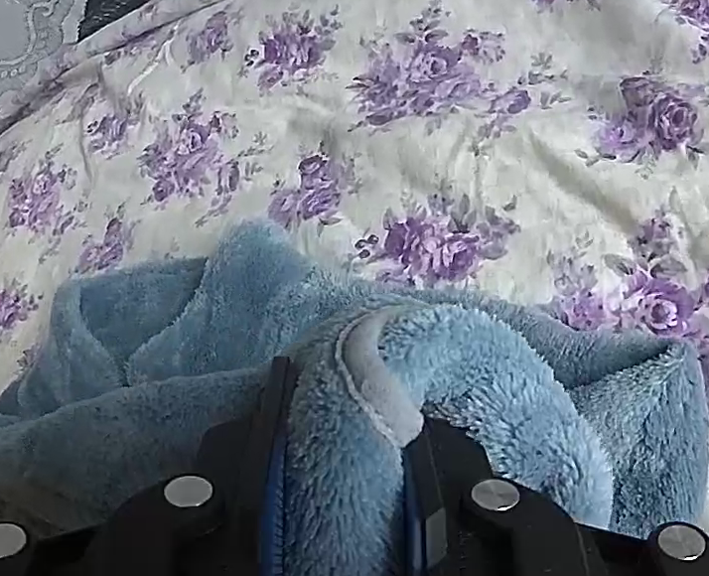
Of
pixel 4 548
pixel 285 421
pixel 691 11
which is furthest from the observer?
pixel 691 11

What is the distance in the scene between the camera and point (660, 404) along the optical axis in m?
0.139

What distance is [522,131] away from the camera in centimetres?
23.1

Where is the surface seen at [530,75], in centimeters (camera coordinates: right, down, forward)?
(7.8, -9.2, 24.9)

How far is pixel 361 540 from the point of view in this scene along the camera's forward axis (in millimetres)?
88

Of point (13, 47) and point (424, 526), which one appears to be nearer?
point (424, 526)

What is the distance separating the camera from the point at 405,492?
92mm

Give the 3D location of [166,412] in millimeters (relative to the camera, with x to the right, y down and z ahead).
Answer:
(-44, 30, 139)

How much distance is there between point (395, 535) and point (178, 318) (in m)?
0.208

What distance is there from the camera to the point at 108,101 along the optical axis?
43.5cm

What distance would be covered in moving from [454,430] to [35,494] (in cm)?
11.1

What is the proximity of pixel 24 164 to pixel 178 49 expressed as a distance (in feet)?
0.581

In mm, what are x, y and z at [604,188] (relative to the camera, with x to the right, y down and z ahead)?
(89, -34, 203)

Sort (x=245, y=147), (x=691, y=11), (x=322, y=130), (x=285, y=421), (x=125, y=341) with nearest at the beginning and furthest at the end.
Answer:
(x=285, y=421) → (x=691, y=11) → (x=125, y=341) → (x=322, y=130) → (x=245, y=147)

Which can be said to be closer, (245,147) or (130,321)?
(130,321)

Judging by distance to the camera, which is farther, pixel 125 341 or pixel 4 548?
pixel 125 341

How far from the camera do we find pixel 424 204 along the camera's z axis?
24.6cm

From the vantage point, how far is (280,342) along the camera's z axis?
23.3 cm

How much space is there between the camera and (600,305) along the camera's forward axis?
0.190m

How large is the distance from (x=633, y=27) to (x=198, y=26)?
28.8 cm

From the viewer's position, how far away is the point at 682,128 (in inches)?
7.65

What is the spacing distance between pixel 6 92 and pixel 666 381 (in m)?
0.707

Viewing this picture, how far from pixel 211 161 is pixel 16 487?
235 millimetres
